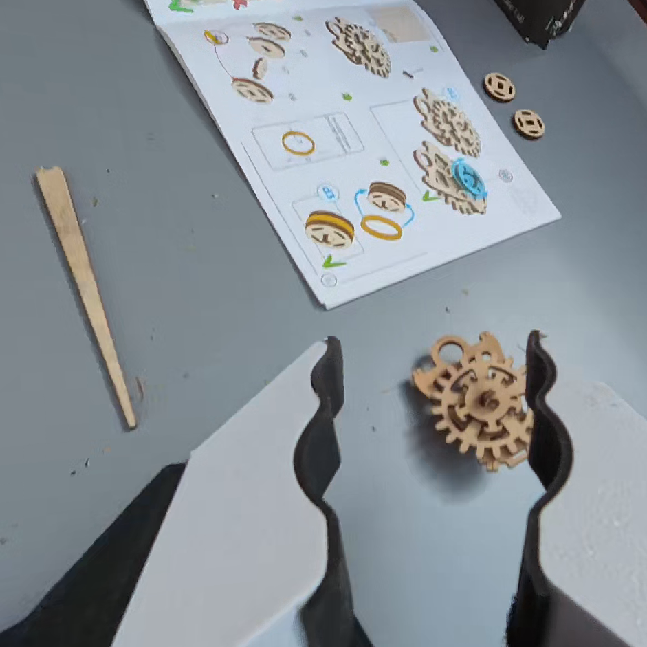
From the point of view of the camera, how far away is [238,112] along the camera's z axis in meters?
0.268

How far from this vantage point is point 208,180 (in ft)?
0.829

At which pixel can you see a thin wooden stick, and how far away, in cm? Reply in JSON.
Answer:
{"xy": [84, 292], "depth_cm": 21.7}

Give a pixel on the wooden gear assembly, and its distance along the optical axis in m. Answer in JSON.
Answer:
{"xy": [477, 403], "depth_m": 0.199}

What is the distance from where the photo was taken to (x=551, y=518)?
73 millimetres

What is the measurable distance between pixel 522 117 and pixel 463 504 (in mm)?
218

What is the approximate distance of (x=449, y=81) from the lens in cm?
30.7

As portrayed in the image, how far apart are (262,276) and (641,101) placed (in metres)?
0.280

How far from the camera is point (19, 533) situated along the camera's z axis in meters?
0.182

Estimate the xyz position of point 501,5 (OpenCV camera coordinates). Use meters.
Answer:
(0.114, -0.192, 0.347)

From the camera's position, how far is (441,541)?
7.68 inches

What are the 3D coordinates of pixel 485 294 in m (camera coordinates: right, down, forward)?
(0.077, -0.013, 0.250)

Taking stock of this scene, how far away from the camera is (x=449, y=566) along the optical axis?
19.1cm

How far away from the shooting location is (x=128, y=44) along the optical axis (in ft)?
0.912
